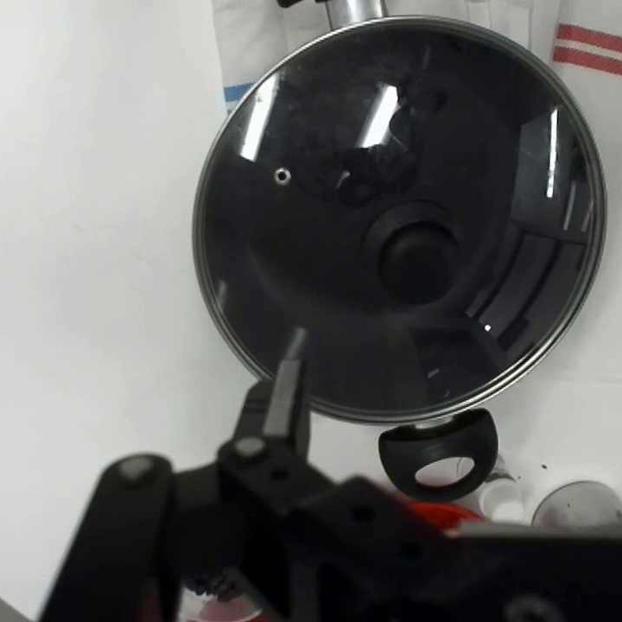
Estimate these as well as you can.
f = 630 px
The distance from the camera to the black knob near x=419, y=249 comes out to 0.335 m.
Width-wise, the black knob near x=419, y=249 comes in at 0.041 m.
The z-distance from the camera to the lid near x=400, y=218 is 0.347 m.
